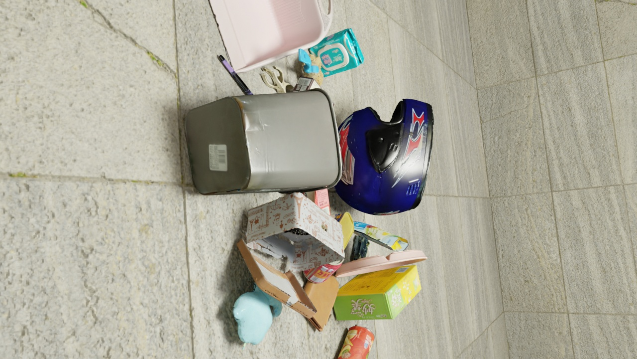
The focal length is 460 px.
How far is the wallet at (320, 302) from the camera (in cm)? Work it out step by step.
Opposite edges: (321, 282), (321, 331)
Physical span: about 11.2 cm
Apparent span = 331 - 282 = 49 px
Distance from the camera = focal length * physical span / apparent span = 460 * 11.2 / 49 = 105.1 cm
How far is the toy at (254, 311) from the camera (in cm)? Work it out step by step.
Opposite edges: (276, 299), (244, 344)
Physical span: about 10.4 cm
Apparent span = sqrt((276 - 244)^2 + (344 - 299)^2) = 55 px
Distance from the camera = focal length * physical span / apparent span = 460 * 10.4 / 55 = 87.0 cm
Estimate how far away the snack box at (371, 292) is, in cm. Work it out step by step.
Opposite edges: (333, 305), (421, 288)
Physical span: about 22.8 cm
Apparent span = sqrt((421 - 333)^2 + (305 - 288)^2) = 90 px
Distance from the camera = focal length * physical span / apparent span = 460 * 22.8 / 90 = 116.5 cm
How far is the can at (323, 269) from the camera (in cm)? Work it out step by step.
Opposite edges: (303, 273), (343, 259)
Physical span: about 9.5 cm
Apparent span = sqrt((343 - 303)^2 + (273 - 259)^2) = 42 px
Distance from the camera = focal length * physical span / apparent span = 460 * 9.5 / 42 = 104.0 cm
